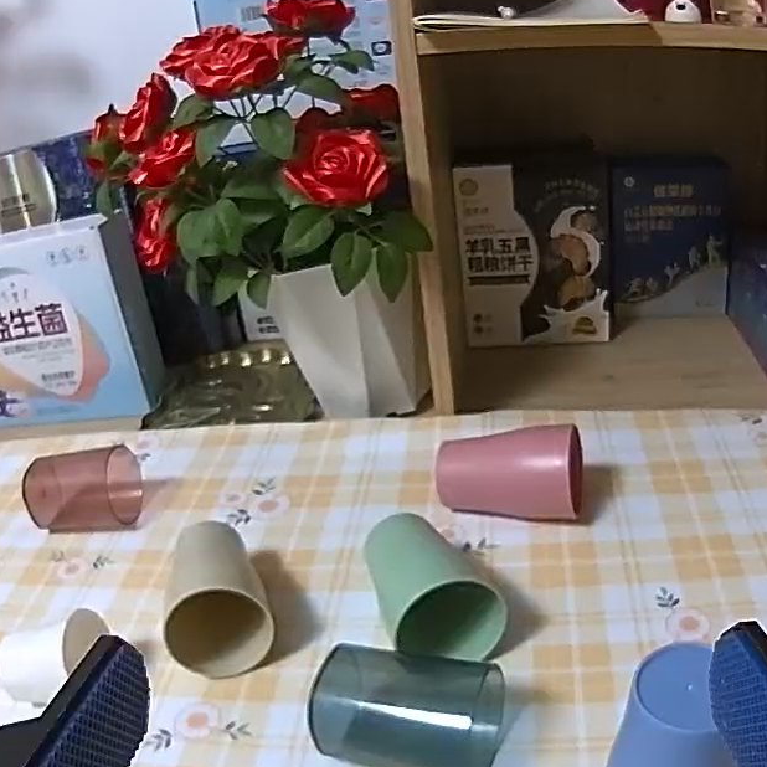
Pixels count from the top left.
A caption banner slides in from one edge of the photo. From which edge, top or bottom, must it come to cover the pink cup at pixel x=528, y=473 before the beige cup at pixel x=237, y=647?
top

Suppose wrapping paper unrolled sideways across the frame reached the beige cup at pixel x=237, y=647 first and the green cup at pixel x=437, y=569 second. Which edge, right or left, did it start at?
left

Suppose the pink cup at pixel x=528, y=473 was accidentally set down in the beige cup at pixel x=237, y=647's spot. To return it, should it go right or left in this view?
right

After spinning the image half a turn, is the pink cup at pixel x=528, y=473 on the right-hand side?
no

